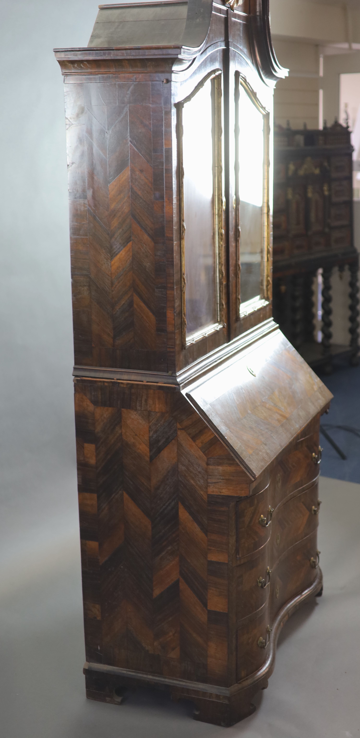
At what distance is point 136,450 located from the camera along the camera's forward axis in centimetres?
214

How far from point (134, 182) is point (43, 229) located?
51.1 inches

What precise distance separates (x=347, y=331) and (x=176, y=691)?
15.5ft

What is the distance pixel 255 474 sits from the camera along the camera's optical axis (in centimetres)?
203

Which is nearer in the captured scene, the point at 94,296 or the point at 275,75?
the point at 94,296

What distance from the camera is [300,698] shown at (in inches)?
92.6

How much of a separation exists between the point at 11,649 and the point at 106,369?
1172 millimetres

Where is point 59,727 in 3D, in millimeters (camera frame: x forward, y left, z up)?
(2229, 357, -1069)

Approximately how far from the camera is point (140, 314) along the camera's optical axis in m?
2.05

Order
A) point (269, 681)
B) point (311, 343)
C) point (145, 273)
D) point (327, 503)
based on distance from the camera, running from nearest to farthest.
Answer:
1. point (145, 273)
2. point (269, 681)
3. point (327, 503)
4. point (311, 343)

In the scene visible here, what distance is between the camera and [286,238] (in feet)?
17.5

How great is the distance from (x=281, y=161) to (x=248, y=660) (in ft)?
12.4

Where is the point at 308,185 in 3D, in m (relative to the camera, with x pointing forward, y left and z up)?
(5.55, -0.96, 1.36)

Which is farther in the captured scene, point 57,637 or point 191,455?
point 57,637

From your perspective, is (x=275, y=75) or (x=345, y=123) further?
(x=345, y=123)

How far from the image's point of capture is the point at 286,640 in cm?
266

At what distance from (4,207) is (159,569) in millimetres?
1608

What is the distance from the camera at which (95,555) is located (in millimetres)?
2273

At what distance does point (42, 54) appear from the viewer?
9.98 ft

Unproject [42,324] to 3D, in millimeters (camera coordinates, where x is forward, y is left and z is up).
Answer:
(3260, 597, 192)

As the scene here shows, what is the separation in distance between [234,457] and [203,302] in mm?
493

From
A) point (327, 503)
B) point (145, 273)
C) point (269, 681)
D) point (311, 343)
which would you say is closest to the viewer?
point (145, 273)

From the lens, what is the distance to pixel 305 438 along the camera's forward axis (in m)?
2.64
